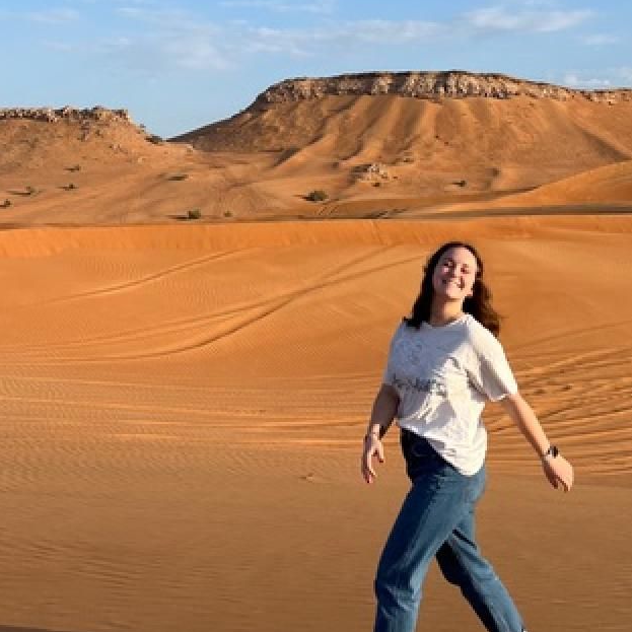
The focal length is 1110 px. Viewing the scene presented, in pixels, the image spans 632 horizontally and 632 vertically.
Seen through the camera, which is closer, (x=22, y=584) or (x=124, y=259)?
(x=22, y=584)

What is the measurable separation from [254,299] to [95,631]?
61.9ft

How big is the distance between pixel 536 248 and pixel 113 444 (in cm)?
1730

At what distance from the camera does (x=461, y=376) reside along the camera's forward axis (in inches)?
161

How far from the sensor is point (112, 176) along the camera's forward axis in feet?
213

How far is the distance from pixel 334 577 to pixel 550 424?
27.0 ft

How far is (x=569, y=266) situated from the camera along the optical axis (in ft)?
83.4

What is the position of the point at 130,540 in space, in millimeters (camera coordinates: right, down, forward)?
(-1181, 1424, 7226)

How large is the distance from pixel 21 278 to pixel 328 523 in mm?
18898

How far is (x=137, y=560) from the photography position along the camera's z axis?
663 centimetres

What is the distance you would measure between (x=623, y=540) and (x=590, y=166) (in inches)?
2827

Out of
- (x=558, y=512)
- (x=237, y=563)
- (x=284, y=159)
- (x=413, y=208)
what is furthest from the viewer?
(x=284, y=159)

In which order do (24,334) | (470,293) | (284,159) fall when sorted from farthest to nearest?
(284,159), (24,334), (470,293)

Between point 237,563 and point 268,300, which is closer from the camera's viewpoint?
point 237,563

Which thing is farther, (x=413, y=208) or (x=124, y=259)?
(x=413, y=208)

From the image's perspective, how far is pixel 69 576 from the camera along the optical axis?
245 inches

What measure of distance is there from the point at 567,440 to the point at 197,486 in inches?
205

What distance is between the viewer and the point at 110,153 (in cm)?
7481

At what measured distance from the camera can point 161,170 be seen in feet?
216

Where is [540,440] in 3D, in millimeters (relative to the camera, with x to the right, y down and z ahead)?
(815, 453, 4045)

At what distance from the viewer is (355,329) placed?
21.2 metres

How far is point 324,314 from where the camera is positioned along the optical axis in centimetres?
2211

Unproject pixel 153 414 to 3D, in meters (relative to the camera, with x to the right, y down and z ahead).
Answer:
(-2.09, 1.26, 14.51)
